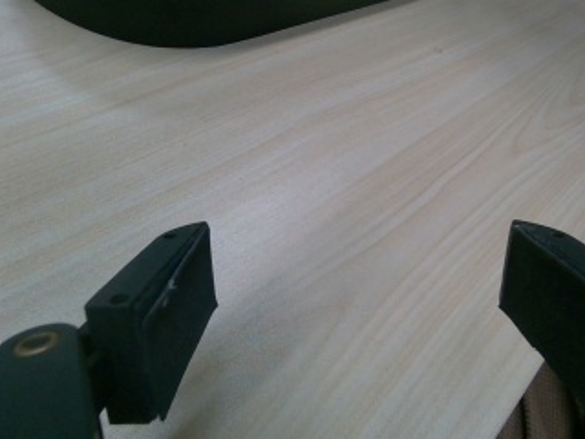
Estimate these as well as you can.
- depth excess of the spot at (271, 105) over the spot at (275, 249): 3.5 centimetres
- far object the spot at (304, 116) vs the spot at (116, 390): the spot at (304, 116)
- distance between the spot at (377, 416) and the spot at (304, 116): 13.2 centimetres
